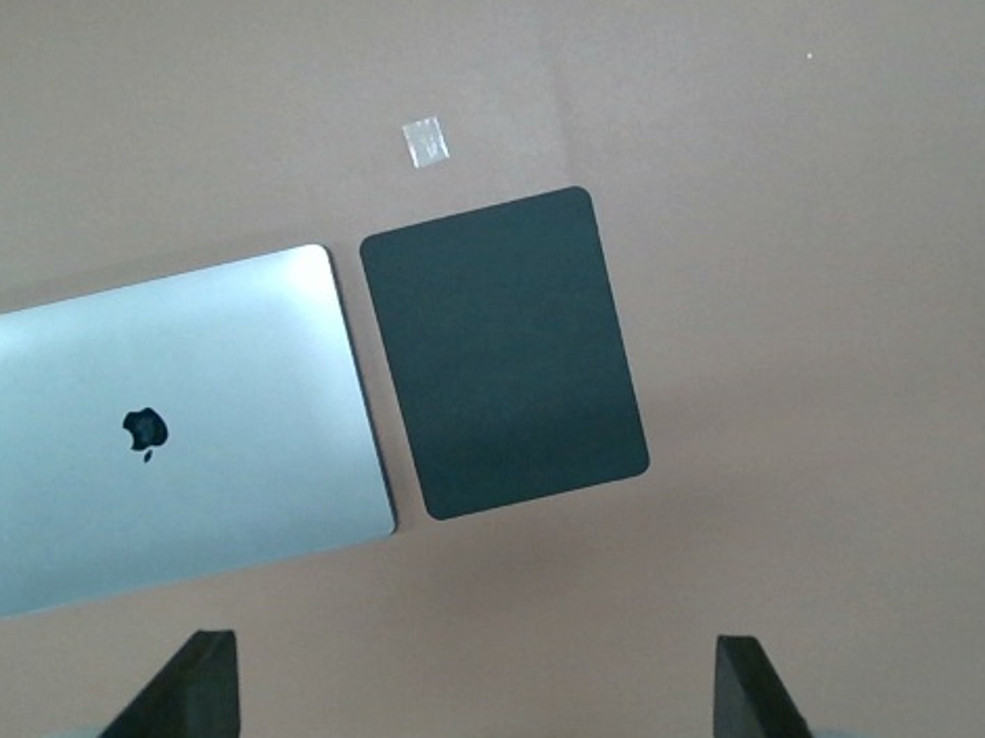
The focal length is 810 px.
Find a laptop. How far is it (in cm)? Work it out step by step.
Location: (162, 431)
Edges: (117, 290), (182, 578)
Size in the image = sqrt((182 - 117)^2 + (578 - 290)^2) = 295 px
True size: about 21.0 cm
Depth = focal length * true size / size in the image = 810 * 21.0 / 295 = 57.7 cm
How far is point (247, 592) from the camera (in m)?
0.590
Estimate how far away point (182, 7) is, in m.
0.543
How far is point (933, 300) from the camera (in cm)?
56.6
